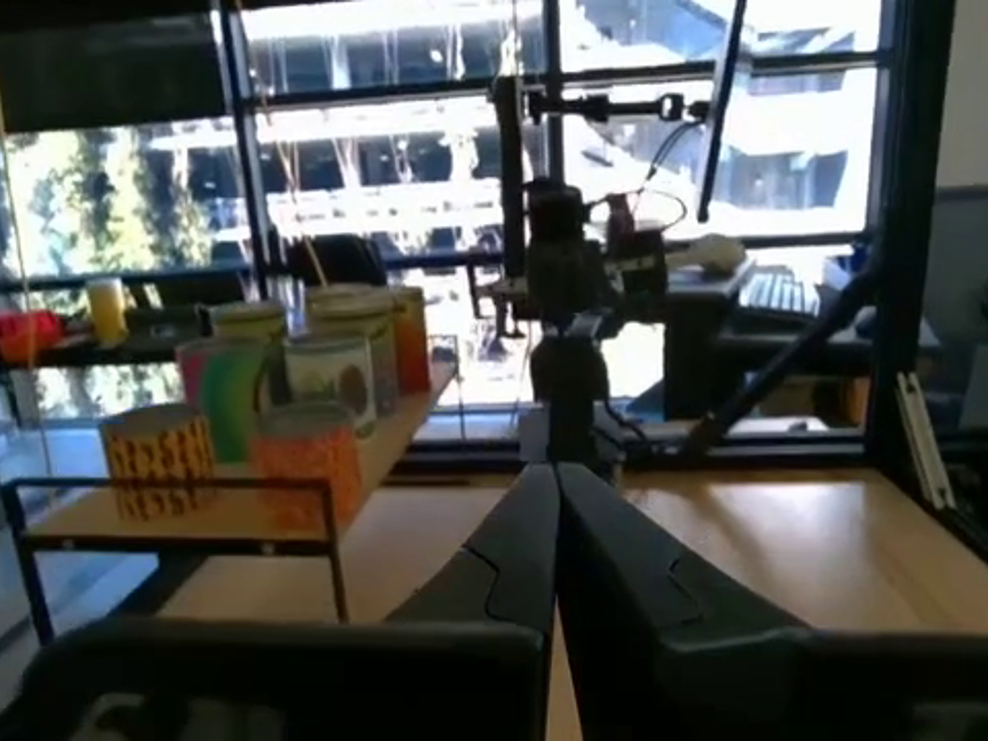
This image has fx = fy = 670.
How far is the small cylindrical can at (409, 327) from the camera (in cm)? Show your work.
Physical size ≈ 10.1 cm
Edges: (407, 286), (414, 391)
Size in pixels = √((414 − 407)² + (391 − 286)²) = 105 px
Distance = focal length × physical size / size in pixels = 670 × 10.1 / 105 = 64.4 cm
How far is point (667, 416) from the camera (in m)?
1.152
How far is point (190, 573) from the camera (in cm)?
63.1
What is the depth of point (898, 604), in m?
0.516
